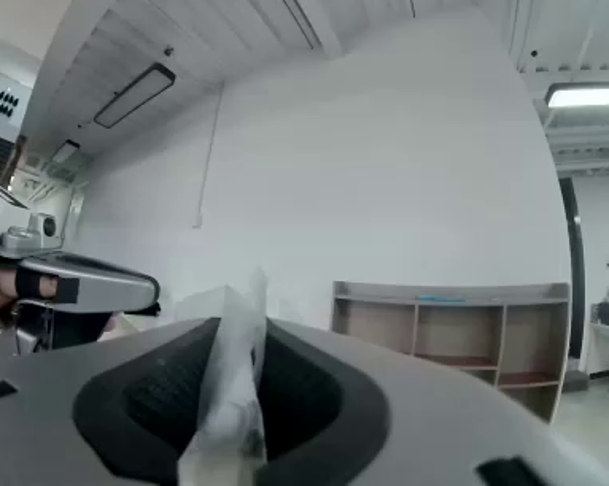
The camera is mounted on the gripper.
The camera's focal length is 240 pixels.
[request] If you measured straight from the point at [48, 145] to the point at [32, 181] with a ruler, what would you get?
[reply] That's roughly 5.6 feet.
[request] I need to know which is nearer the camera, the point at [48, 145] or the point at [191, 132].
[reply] Pretty sure it's the point at [191, 132].
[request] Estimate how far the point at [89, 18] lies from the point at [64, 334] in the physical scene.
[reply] Roughly 6.7 feet in a straight line.
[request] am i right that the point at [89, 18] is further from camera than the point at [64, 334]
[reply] Yes.
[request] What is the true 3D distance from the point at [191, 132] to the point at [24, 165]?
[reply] 14.1 feet or so.
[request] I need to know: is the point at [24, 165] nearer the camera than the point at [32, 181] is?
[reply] Yes.
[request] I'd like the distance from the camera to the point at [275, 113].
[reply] About 4.7 feet from the camera.
